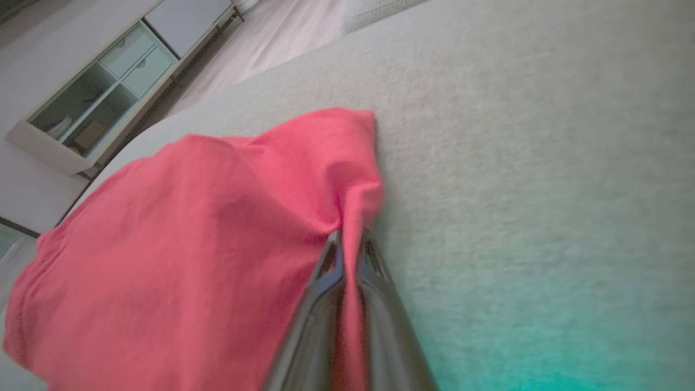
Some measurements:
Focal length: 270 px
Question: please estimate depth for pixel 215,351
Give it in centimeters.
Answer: 8.0 cm

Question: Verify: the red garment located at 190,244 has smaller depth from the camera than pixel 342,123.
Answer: yes

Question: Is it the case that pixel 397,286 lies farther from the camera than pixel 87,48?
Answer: no

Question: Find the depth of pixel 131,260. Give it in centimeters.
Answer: 10.6 cm

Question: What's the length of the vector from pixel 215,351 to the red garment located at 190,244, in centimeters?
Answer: 3.5 cm

